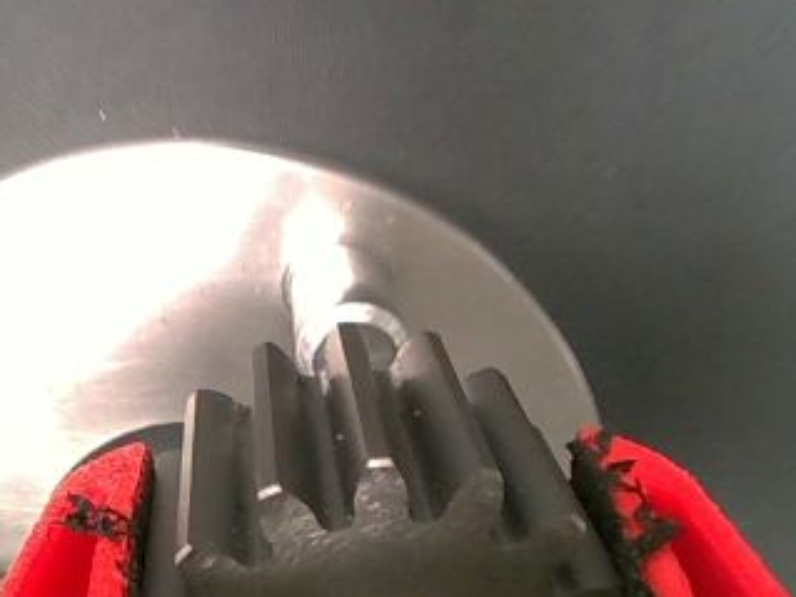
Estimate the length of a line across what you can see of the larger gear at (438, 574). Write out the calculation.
Real size ≈ 3.9 cm
Opposite edges: (148, 574), (615, 574)
Size in the image = 615 − 148 = 467 px
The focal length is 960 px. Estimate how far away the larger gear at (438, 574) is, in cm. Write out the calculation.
Depth = focal length × real size / size in the image = 960 × 3.9 / 467 = 8.0 cm
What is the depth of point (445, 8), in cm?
14.0
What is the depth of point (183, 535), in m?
0.078
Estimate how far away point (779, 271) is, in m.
0.155
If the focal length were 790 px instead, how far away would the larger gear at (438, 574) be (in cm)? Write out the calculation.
Depth = focal length × real size / size in the image = 790 × 3.9 / 467 = 6.6 cm
